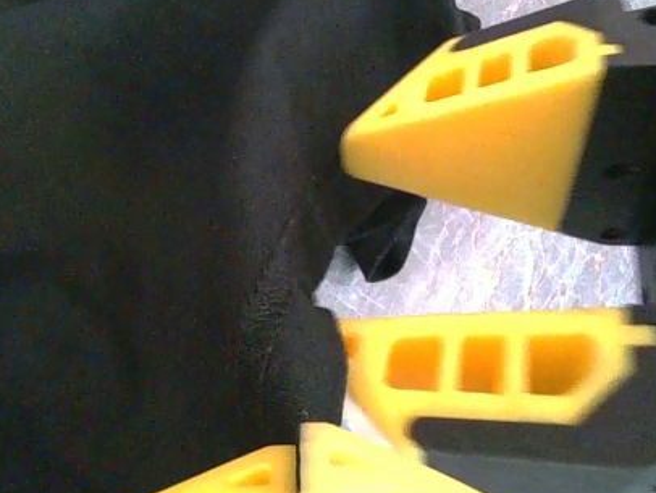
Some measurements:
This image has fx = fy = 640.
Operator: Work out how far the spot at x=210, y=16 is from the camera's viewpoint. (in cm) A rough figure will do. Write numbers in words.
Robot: twenty centimetres
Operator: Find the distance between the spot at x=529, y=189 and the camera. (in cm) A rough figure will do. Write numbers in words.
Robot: seventeen centimetres
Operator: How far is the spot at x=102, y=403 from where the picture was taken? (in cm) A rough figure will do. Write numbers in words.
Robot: eighteen centimetres
